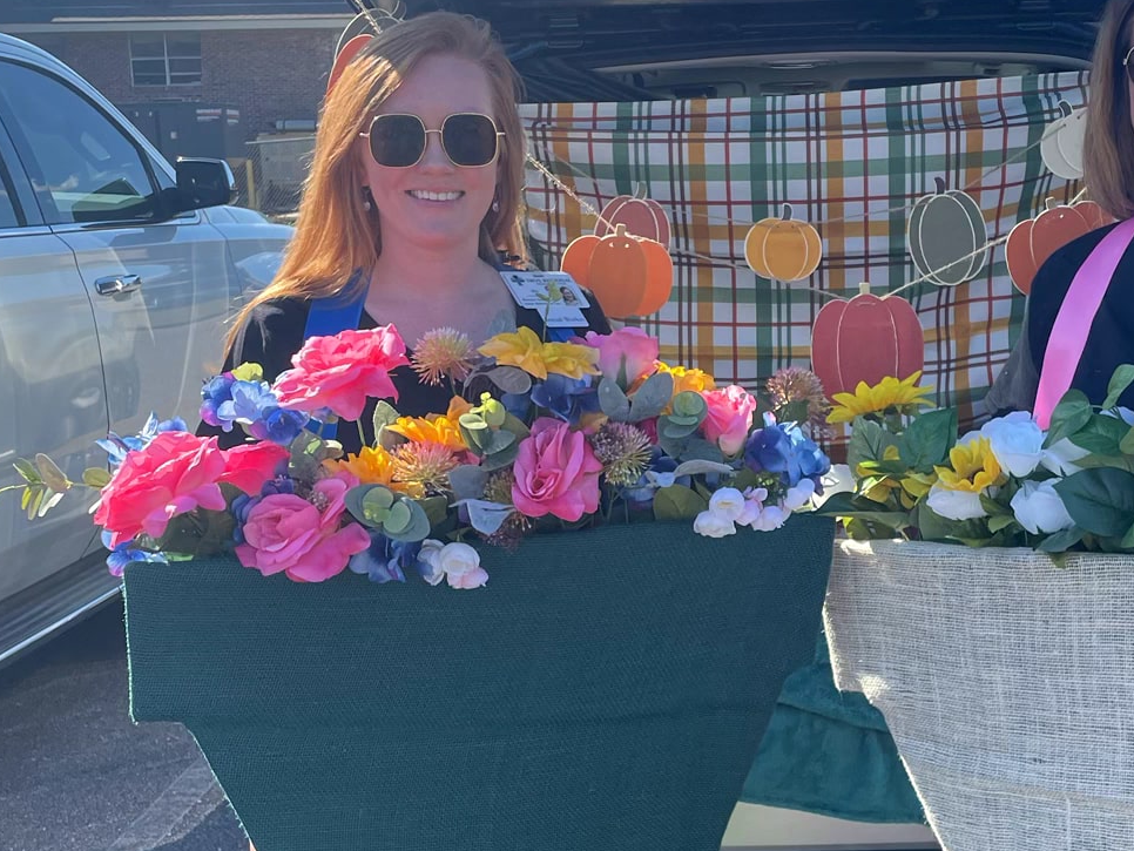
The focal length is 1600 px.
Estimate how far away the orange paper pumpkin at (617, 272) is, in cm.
332.2
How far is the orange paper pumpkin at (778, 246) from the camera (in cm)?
372.1
